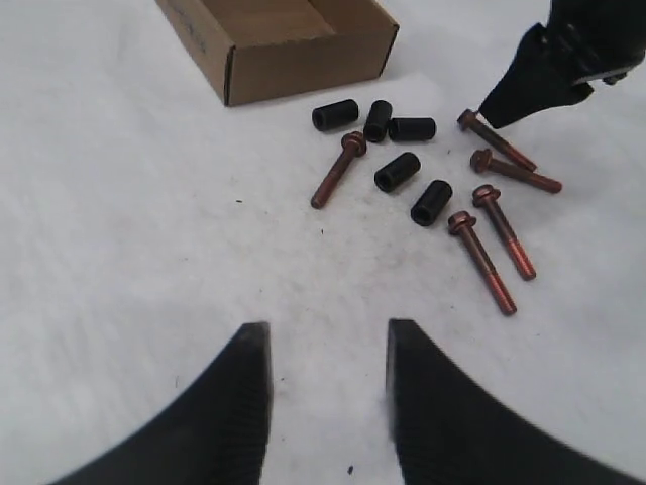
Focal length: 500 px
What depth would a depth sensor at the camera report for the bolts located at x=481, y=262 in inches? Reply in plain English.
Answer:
Close to 12.9in.
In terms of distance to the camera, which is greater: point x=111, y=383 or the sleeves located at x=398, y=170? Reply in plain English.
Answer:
That would be the sleeves located at x=398, y=170.
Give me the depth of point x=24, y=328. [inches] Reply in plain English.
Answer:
9.5in from the camera.
